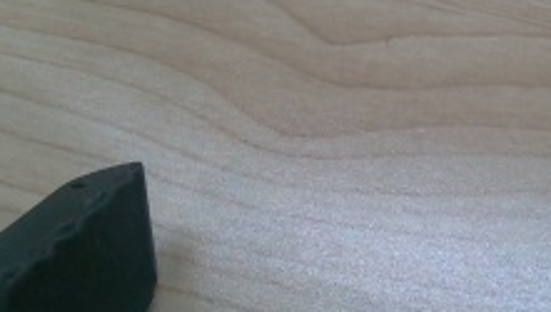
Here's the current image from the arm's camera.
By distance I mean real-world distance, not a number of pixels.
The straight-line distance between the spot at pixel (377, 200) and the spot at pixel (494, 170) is 1 inch.
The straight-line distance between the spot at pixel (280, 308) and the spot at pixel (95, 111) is 2 inches.
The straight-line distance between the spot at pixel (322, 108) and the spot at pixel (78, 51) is 2 inches.
